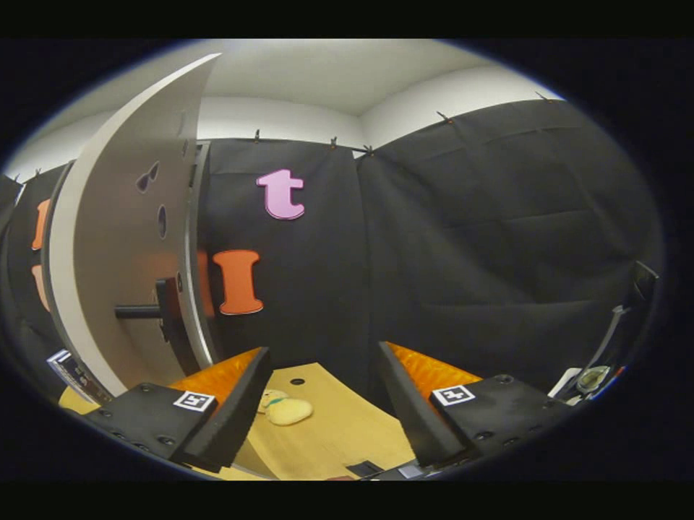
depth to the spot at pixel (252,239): 0.88 metres
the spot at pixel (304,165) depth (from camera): 1.02 metres
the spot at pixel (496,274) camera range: 0.73 metres
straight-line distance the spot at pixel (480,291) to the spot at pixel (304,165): 0.97 metres
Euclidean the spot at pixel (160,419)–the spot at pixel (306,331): 0.98 metres
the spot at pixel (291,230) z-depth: 0.96 metres
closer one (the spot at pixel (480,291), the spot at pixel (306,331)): The spot at pixel (480,291)
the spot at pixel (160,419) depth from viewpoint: 0.04 metres
